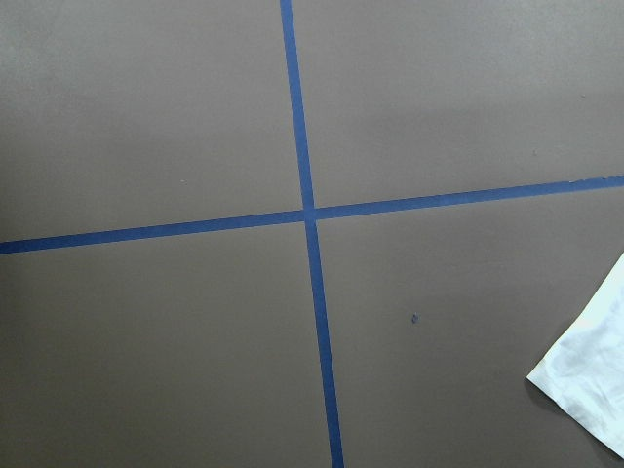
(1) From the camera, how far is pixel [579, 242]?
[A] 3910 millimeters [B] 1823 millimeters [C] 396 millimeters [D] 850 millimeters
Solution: C
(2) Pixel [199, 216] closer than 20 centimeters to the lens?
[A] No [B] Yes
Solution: A
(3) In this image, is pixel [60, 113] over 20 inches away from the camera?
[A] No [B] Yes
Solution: A
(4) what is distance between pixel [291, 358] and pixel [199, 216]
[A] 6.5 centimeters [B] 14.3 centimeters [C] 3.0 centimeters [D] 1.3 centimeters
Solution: B
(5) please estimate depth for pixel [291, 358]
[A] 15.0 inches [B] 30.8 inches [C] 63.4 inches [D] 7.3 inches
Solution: A
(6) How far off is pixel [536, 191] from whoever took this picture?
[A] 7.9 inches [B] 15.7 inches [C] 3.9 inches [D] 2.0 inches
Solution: B
